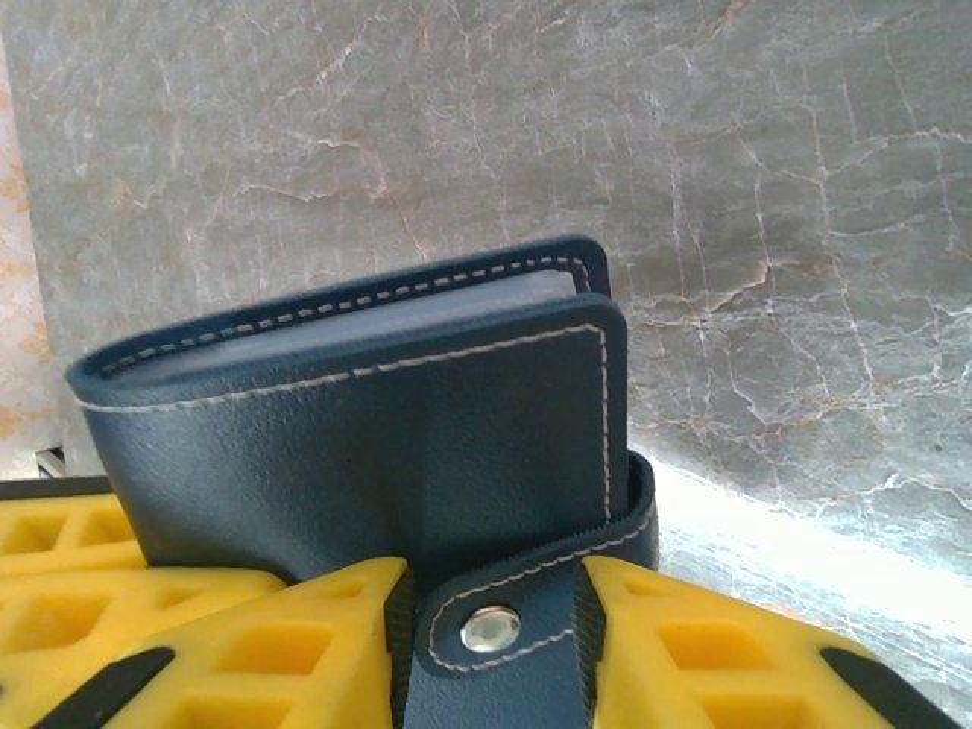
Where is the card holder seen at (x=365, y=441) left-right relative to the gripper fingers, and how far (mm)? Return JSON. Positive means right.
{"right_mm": -18}

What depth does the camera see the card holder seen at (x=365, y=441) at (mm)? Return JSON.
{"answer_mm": 81}

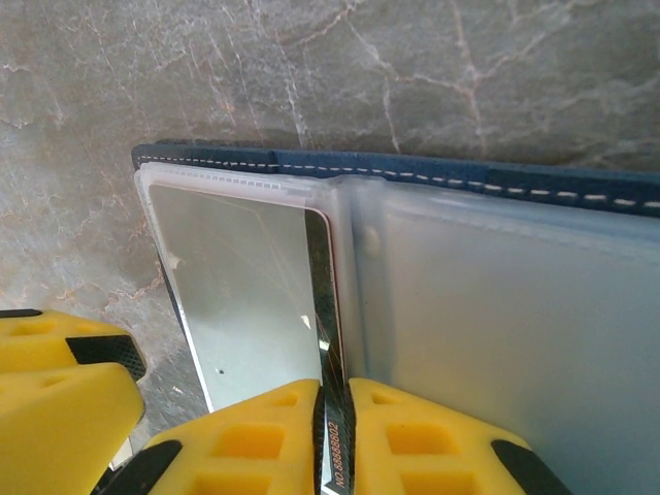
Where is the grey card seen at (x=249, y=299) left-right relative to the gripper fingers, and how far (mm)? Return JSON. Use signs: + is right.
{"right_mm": -21}

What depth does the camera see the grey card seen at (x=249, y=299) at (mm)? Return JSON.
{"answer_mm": 99}

